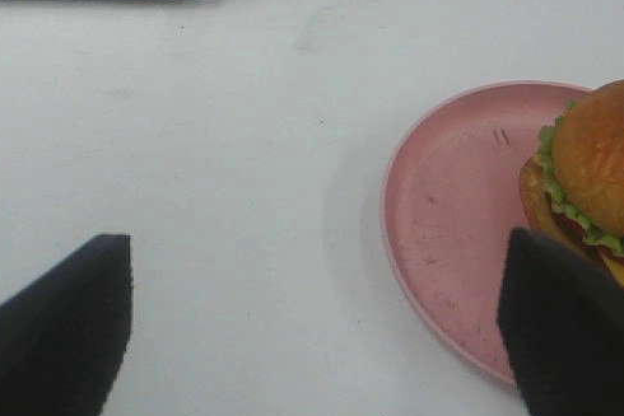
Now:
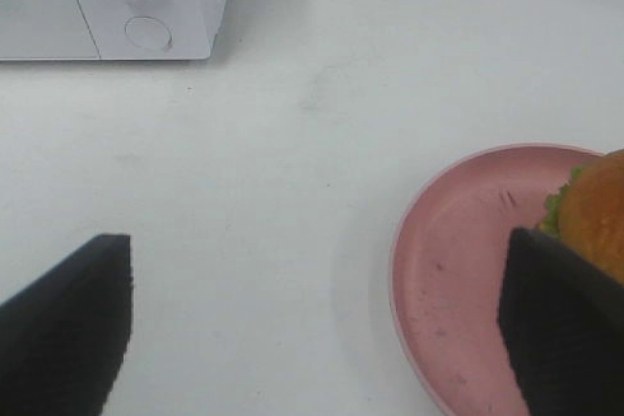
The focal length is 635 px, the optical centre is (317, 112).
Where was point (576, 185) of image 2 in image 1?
[571, 114]
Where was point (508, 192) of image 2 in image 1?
[502, 129]
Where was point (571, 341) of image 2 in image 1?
on the gripper
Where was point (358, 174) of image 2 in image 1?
[352, 112]
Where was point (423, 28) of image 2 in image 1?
out of view
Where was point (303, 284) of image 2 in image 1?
[295, 214]
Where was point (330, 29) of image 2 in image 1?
out of view
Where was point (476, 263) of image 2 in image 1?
[469, 197]
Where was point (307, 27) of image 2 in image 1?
out of view
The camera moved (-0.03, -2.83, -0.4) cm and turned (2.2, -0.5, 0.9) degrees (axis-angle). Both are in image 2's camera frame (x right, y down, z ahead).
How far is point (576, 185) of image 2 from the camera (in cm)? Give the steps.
In image 1: (571, 114)
Lens distortion: small
Corrected for the turn = (571, 114) rotated by (-2.2, 0.5, -0.9) degrees = (578, 134)
Shift in y = 134 - 185 = -51 px
Pixels from centre = 134 - 112 = 22 px
Depth = (focal length * move down - pixels from centre * move ahead) / shift = (635 * (-2.83) - 22 * (-0.4)) / (-51) = (-1797.05 - (-8.8)) / (-51) = -1788.25 / (-51) = 35.1 cm
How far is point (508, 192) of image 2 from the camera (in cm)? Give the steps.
In image 1: (502, 129)
Lens distortion: small
Corrected for the turn = (502, 129) rotated by (-2.2, 0.5, -0.9) degrees = (509, 151)
Shift in y = 151 - 192 = -41 px
Pixels from centre = 151 - 112 = 39 px
Depth = (focal length * move down - pixels from centre * move ahead) / shift = (635 * (-2.83) - 39 * (-0.4)) / (-41) = (-1797.05 - (-15.6)) / (-41) = -1781.45 / (-41) = 43.5 cm
